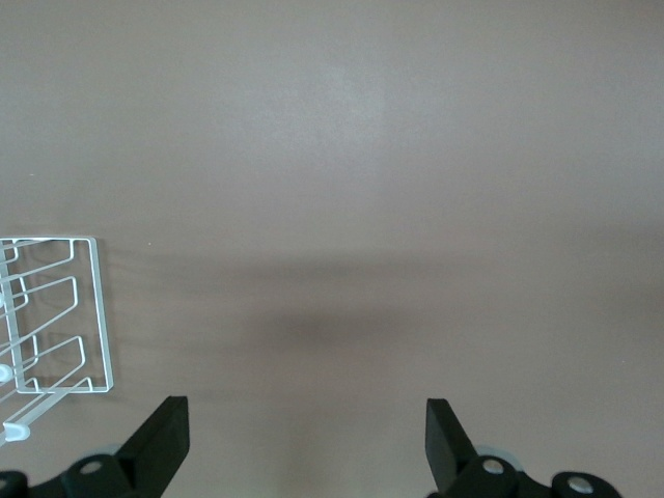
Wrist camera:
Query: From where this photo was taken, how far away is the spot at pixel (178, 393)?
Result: 59.0 centimetres.
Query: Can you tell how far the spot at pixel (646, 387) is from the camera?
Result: 58.3 centimetres.
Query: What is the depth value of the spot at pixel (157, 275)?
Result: 55.4 centimetres.
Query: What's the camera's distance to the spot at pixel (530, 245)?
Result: 54.2 centimetres.
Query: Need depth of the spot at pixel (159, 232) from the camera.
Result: 54.2 centimetres.
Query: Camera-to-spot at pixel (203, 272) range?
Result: 55.3 centimetres.
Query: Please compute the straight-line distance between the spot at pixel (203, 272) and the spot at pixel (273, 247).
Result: 10.3 centimetres.
